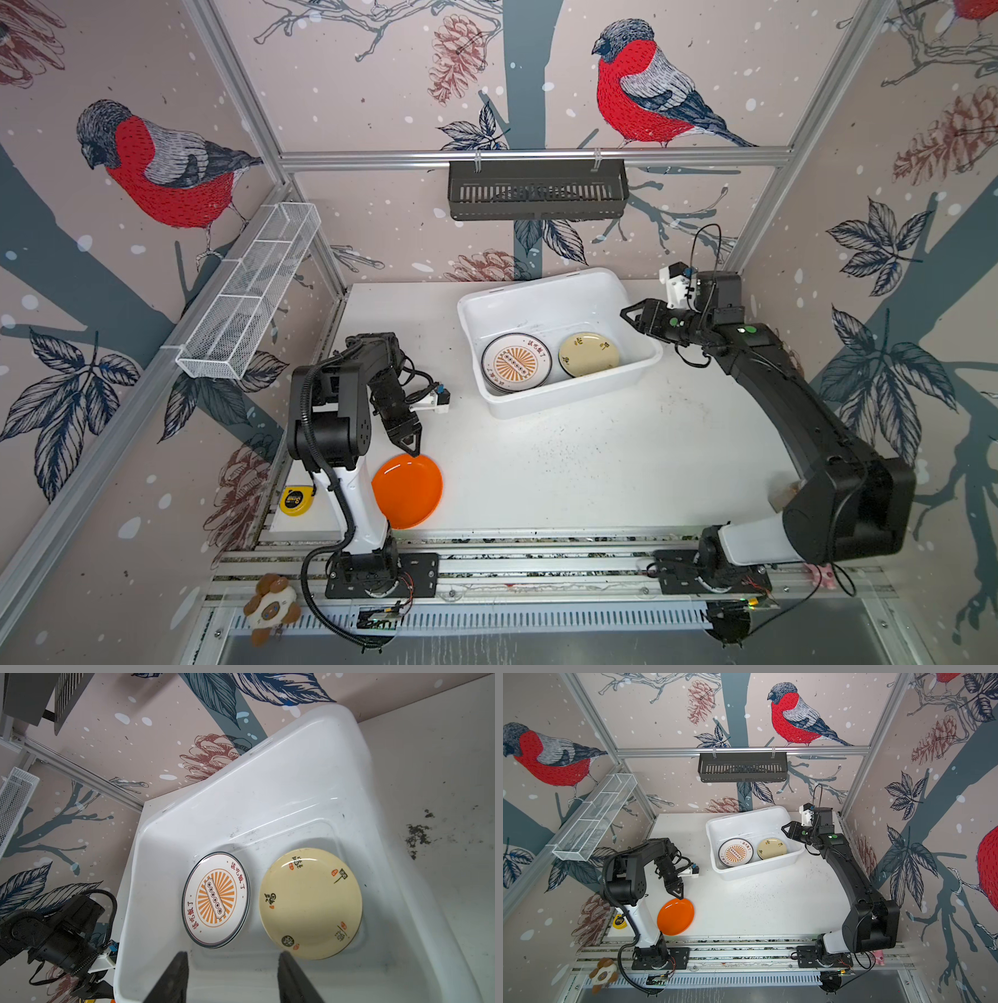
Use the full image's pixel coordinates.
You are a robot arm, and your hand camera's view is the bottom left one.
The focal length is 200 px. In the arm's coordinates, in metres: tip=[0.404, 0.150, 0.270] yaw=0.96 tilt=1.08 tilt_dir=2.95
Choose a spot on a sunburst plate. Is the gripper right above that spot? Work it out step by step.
Sunburst plate: at (215, 899)
Where the gripper would land: (342, 956)
Offset right in the picture ≈ -0.214 m
Offset up in the picture ≈ 0.100 m
Picture right, in the arm's axes = (cos(yaw), sin(yaw)) = (cos(0.96), sin(0.96)) = (0.574, 0.819)
Picture up, in the arm's axes = (-sin(yaw), cos(yaw)) = (-0.819, 0.574)
Move = offset right × picture right + offset up × picture up = -0.214 × (0.574, 0.819) + 0.100 × (-0.819, 0.574) = (-0.205, -0.118) m
Goal = tip + move = (0.404, 0.150) + (-0.205, -0.118) = (0.199, 0.032) m
Length of the move = √((-0.205)² + (-0.118)²) = 0.237 m
Lined up (within 0.02 m)? 0.237 ≥ 0.02, so no
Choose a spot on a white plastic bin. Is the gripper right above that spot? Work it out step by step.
White plastic bin: at (257, 795)
Where the gripper would land: (342, 956)
Offset right in the picture ≈ -0.063 m
Offset up in the picture ≈ 0.235 m
Picture right, in the arm's axes = (cos(yaw), sin(yaw)) = (cos(0.96), sin(0.96)) = (0.574, 0.819)
Picture up, in the arm's axes = (-sin(yaw), cos(yaw)) = (-0.819, 0.574)
Move = offset right × picture right + offset up × picture up = -0.063 × (0.574, 0.819) + 0.235 × (-0.819, 0.574) = (-0.229, 0.083) m
Goal = tip + move = (0.404, 0.150) + (-0.229, 0.083) = (0.175, 0.233) m
Length of the move = √((-0.229)² + 0.083²) = 0.244 m
Lined up (within 0.02 m)? 0.244 ≥ 0.02, so no
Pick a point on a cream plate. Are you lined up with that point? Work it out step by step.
Cream plate: at (310, 903)
Where the gripper would land: (342, 956)
Offset right in the picture ≈ -0.025 m
Offset up in the picture ≈ 0.069 m
Picture right, in the arm's axes = (cos(yaw), sin(yaw)) = (cos(0.96), sin(0.96)) = (0.574, 0.819)
Picture up, in the arm's axes = (-sin(yaw), cos(yaw)) = (-0.819, 0.574)
Move = offset right × picture right + offset up × picture up = -0.025 × (0.574, 0.819) + 0.069 × (-0.819, 0.574) = (-0.071, 0.019) m
Goal = tip + move = (0.404, 0.150) + (-0.071, 0.019) = (0.333, 0.169) m
Length of the move = √((-0.071)² + 0.019²) = 0.073 m
Lined up (within 0.02 m)? 0.073 ≥ 0.02, so no
